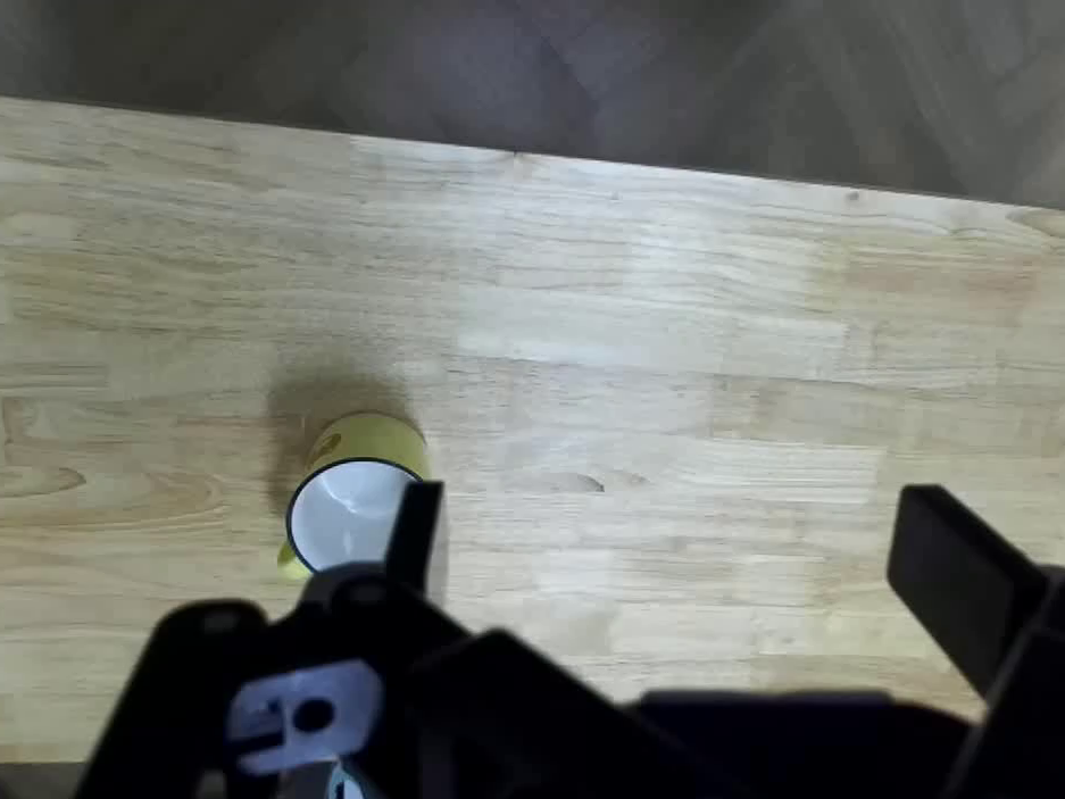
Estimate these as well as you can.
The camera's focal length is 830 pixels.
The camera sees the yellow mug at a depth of 59.3 cm.
